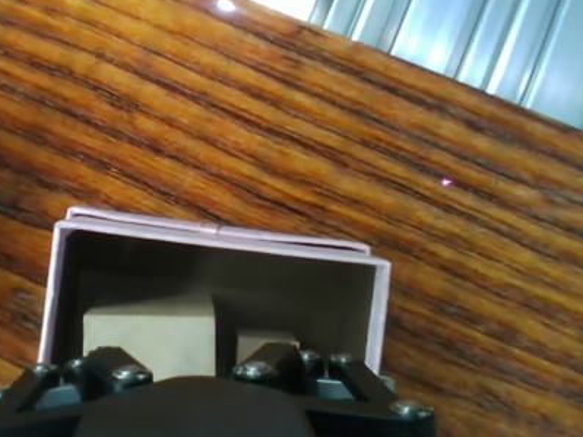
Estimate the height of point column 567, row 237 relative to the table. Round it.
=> ~0 centimeters.
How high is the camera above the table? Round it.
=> ~35 centimeters.
